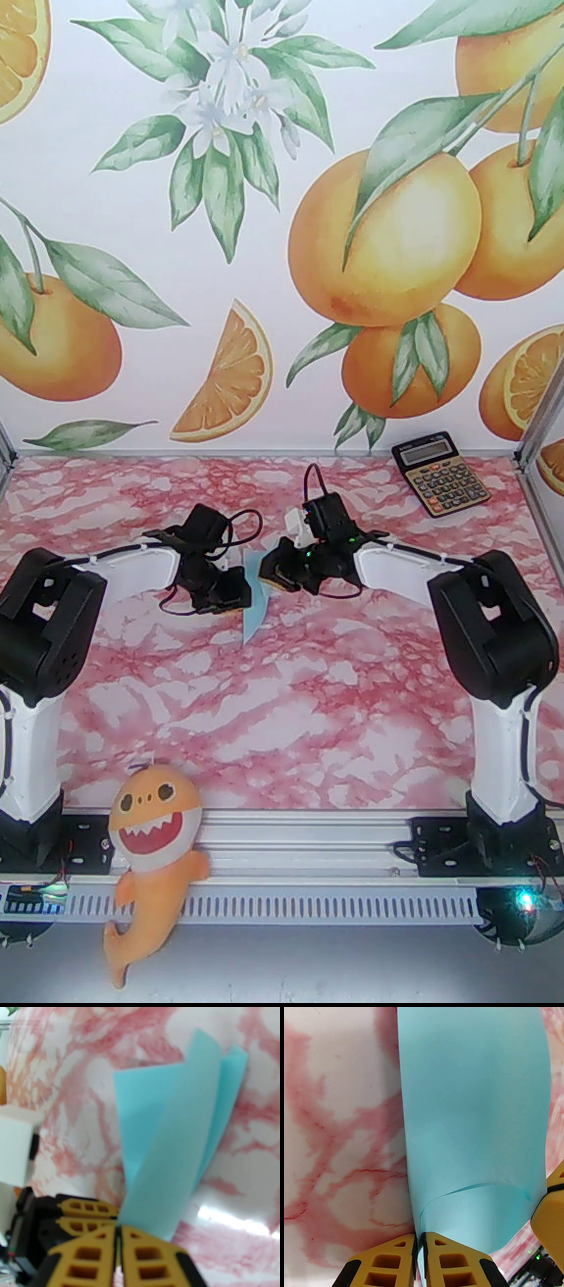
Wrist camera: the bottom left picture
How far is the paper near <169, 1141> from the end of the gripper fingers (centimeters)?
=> 5.5 cm
